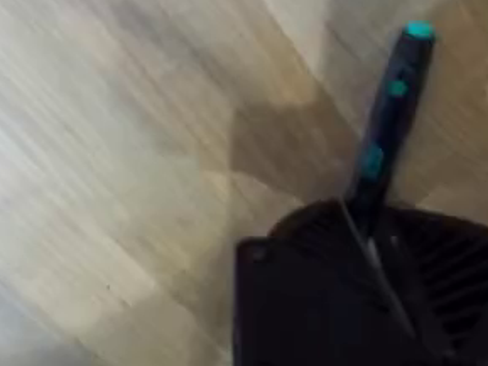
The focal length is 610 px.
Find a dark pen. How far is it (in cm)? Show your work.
Location: (390, 112)
Edges: (368, 121), (407, 133)
Apparent size = √((407 − 368)² + (133 − 121)²) = 41 px
Physical size ≈ 1.2 cm
Depth = focal length × physical size / apparent size = 610 × 1.2 / 41 = 17.9 cm
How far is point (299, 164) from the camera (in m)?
0.20
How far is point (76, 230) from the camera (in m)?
0.22
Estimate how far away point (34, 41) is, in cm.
18.2
